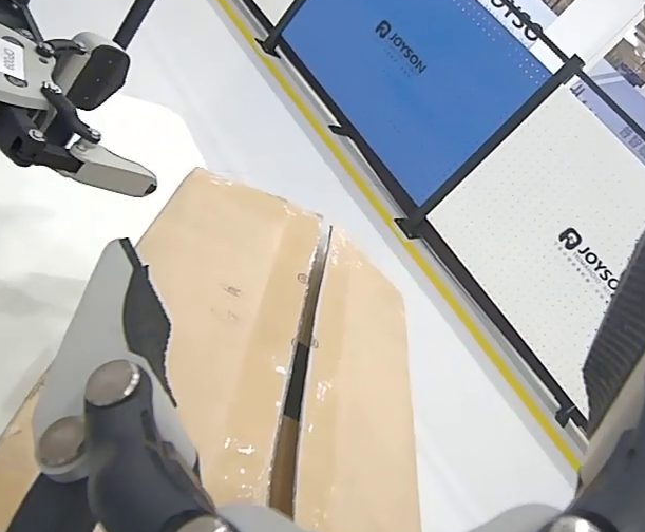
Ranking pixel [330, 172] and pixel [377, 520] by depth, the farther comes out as pixel [330, 172].
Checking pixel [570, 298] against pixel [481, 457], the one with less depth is pixel [481, 457].
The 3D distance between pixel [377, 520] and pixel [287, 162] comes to 6.5 feet.
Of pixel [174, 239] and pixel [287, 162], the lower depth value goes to pixel [174, 239].
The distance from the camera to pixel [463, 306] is 8.0 feet.
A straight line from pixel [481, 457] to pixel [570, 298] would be 2.7 feet long.
